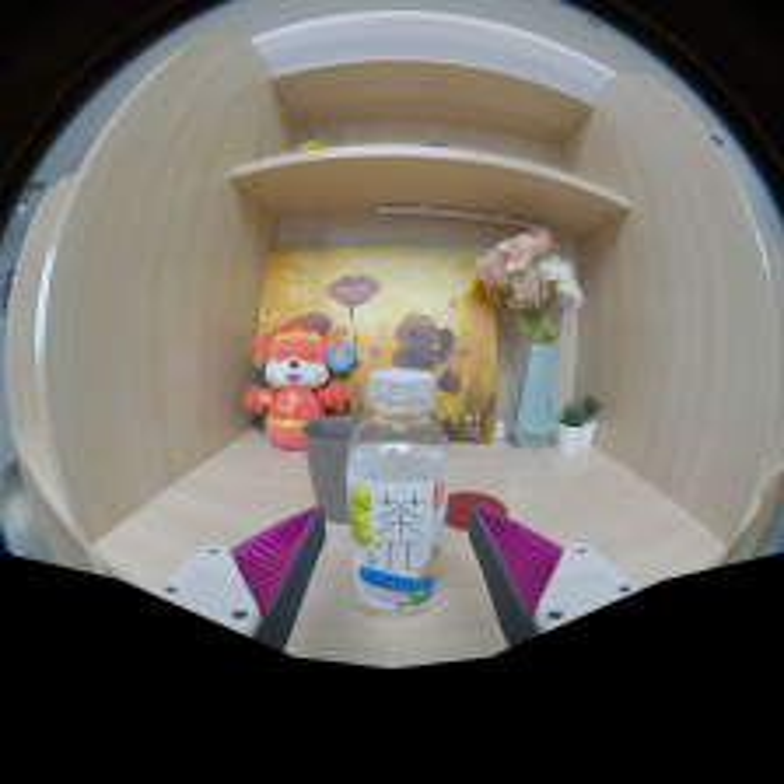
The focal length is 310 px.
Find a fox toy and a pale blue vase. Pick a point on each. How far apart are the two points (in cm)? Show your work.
Fox toy: pixel (299, 362), depth ≈ 49.2 cm
Pale blue vase: pixel (533, 421), depth ≈ 53.0 cm
Gap in the image plane ≈ 43.2 cm
Depth gap = 53.0 − 49.2 = 3.8 cm
Straight-line distance = √(gap in the image plane² + depth gap²) = √(43.2² + 3.8²) = 43.4 cm
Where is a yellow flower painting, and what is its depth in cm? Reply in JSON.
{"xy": [425, 309], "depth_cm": 59.4}
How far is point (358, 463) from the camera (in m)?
0.166
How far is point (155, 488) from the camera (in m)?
0.299
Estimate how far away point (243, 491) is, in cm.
35.7
